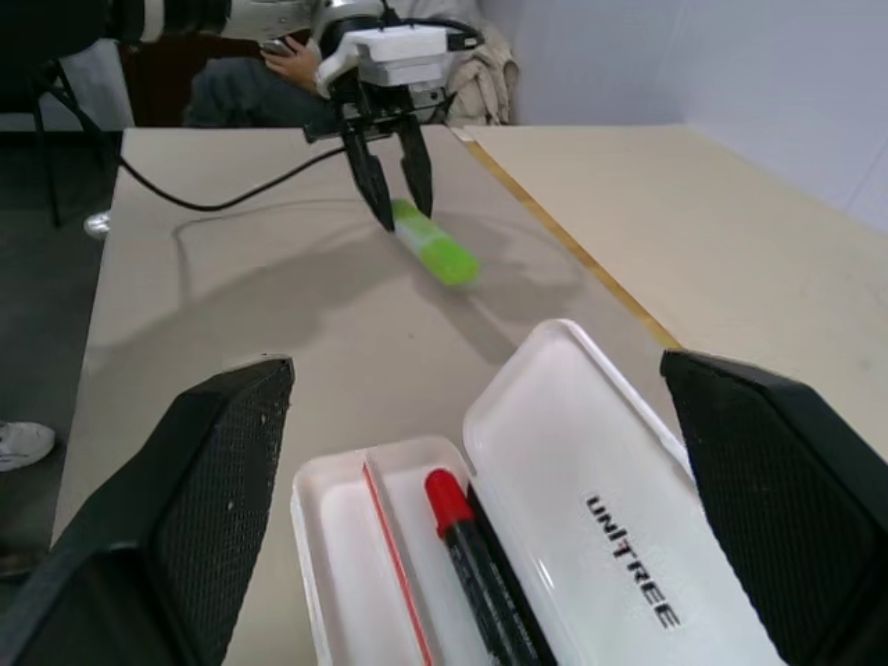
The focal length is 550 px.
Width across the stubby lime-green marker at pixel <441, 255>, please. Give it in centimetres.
2.6 centimetres wide.
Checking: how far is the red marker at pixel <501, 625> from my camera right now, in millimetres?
225 millimetres.
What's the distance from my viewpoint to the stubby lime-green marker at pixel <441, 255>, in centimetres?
Close to 37.3 centimetres.
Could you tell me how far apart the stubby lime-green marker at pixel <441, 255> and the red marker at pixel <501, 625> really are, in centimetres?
Best guess: 23.0 centimetres.
